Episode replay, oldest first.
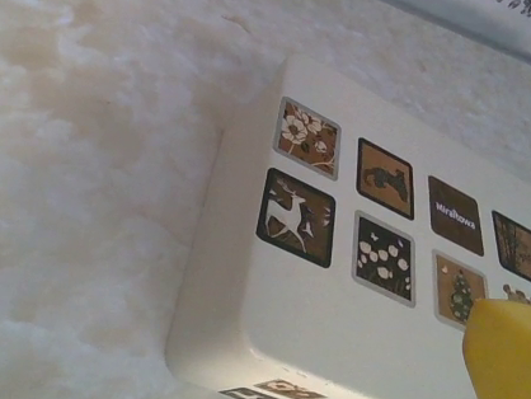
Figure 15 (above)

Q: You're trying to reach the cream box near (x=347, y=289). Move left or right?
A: Right
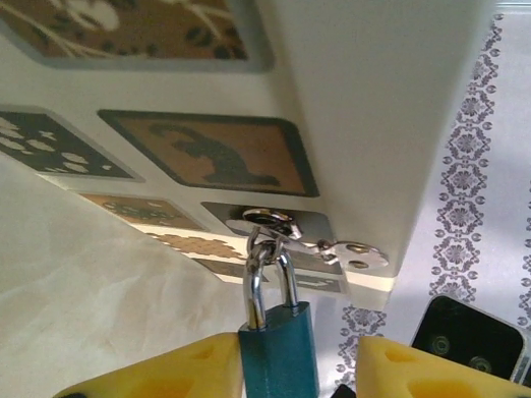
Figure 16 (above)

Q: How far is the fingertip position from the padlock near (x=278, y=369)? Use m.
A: 0.006 m
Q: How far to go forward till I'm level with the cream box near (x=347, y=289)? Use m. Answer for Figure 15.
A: 0.103 m
